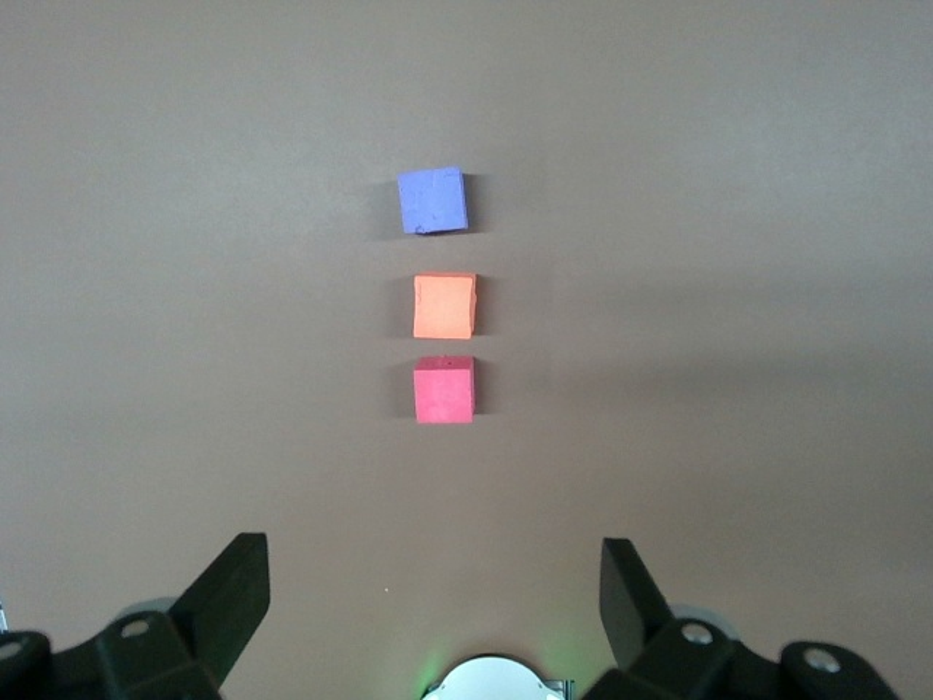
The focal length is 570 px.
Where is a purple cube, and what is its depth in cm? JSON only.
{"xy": [435, 201], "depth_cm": 55.6}
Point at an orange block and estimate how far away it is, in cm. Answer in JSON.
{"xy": [443, 306], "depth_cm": 57.9}
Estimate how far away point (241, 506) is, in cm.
70.6
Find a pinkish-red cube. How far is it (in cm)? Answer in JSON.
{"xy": [443, 390], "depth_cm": 59.8}
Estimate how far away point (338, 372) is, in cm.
66.1
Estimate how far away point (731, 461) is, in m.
0.66
